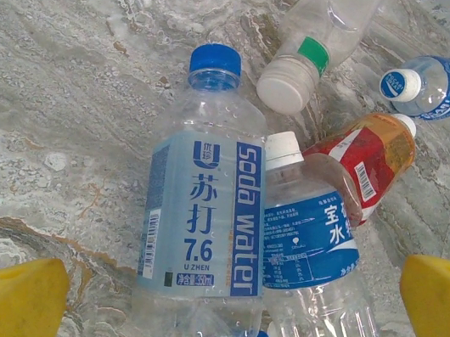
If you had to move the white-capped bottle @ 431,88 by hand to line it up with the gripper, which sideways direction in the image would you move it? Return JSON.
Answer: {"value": "left"}
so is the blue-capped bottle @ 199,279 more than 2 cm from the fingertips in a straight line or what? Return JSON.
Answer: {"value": true}
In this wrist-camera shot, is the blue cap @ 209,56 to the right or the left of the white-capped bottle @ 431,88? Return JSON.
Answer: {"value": "left"}
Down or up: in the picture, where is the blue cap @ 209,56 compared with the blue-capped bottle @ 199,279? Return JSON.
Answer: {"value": "up"}
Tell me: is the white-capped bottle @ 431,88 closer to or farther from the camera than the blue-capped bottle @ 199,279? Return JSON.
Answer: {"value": "farther"}
